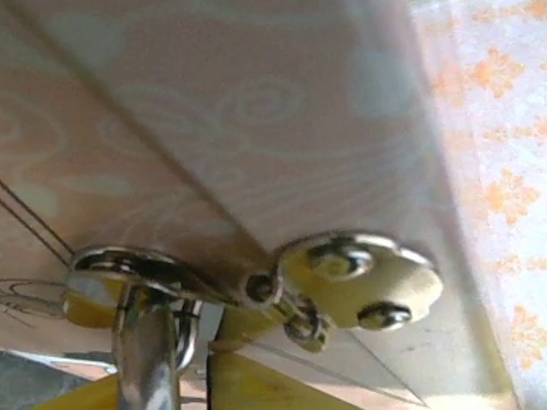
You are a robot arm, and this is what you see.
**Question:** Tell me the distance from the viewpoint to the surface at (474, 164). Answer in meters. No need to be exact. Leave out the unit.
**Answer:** 0.69

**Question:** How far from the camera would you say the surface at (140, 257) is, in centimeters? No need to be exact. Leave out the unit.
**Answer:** 6

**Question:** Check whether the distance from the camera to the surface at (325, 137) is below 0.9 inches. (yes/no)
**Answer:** No

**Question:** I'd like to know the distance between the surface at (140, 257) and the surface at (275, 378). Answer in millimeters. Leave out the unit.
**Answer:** 32

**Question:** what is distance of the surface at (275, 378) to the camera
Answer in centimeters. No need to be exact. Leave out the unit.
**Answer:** 8

